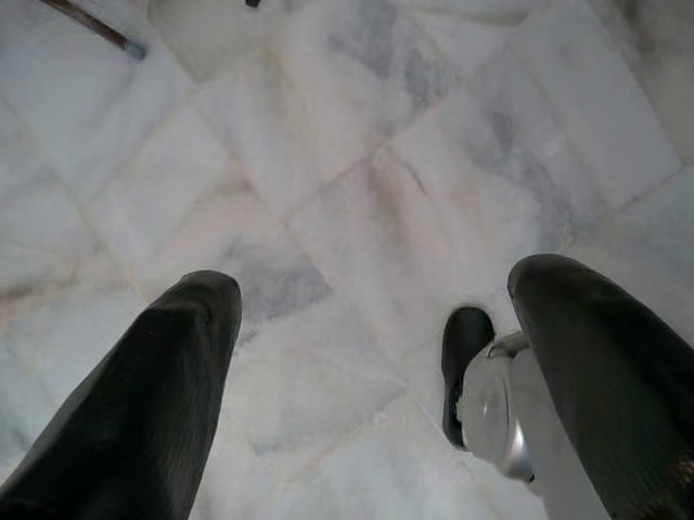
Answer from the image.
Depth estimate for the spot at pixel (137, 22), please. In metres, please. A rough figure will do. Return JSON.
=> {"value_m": 0.75}
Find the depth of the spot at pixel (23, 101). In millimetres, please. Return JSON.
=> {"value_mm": 792}
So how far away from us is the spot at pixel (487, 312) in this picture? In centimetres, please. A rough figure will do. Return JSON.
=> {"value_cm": 62}
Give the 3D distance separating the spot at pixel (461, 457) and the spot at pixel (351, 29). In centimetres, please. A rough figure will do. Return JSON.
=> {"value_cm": 66}
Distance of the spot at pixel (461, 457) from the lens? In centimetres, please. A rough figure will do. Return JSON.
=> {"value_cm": 61}
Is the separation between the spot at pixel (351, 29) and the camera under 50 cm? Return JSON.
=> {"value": false}
